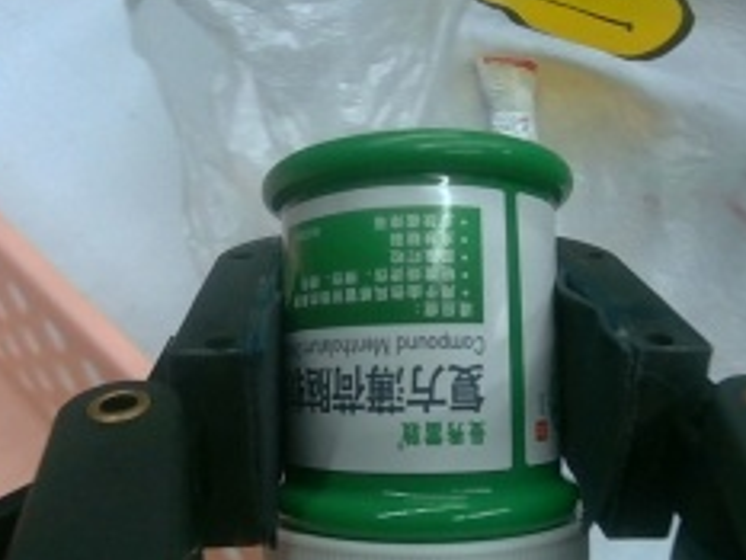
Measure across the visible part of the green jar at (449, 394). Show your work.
Physical size ≈ 3.5 cm
Edges: (286, 397), (552, 393)
Apparent size = √((552 − 286)² + (397 − 393)²) = 266 px
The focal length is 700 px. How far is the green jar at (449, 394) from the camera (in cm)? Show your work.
Depth = focal length × physical size ÷ apparent size = 700 × 3.5 ÷ 266 = 9.2 cm
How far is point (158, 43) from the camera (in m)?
0.335
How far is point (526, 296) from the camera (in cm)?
9.1
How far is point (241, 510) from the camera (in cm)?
8.2
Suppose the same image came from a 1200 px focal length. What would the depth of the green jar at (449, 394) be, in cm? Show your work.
Depth = focal length × physical size ÷ apparent size = 1200 × 3.5 ÷ 266 = 15.8 cm
